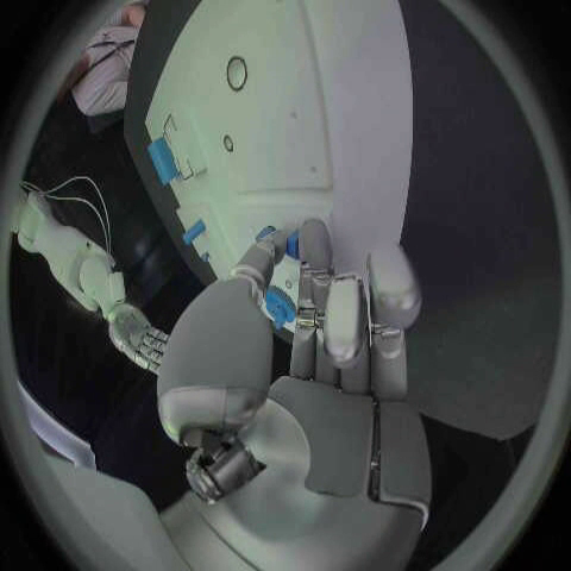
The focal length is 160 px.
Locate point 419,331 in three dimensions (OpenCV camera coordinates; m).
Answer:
(0.138, 0.039, 0.129)

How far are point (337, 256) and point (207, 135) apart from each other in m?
0.16

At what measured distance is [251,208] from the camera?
157 mm

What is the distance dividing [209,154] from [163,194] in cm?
33.0

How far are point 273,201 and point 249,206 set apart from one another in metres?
0.04

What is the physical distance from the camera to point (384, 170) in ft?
0.24

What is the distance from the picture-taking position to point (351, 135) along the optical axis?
0.07 meters

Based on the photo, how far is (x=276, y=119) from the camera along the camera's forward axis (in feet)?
0.28

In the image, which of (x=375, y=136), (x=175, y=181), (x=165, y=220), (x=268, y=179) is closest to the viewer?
(x=375, y=136)

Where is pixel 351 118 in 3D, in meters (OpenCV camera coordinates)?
(0.037, -0.076, 0.067)

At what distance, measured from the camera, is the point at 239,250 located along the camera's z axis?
224 mm

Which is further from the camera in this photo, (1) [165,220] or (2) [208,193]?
(1) [165,220]

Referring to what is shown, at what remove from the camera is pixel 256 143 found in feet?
0.34

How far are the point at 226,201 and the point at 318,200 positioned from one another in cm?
11.9

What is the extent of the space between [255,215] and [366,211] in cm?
11.0

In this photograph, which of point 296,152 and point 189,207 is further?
point 189,207

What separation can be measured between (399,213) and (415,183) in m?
0.02

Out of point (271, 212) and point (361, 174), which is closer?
point (361, 174)

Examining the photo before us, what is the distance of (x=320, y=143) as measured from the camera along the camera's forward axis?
82mm

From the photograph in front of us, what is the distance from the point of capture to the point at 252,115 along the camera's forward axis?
0.293ft

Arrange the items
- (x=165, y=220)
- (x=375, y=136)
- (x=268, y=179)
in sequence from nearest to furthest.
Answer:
1. (x=375, y=136)
2. (x=268, y=179)
3. (x=165, y=220)

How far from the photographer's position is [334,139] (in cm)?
8.0

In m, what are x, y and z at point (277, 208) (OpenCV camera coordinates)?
(-0.008, -0.055, 0.137)
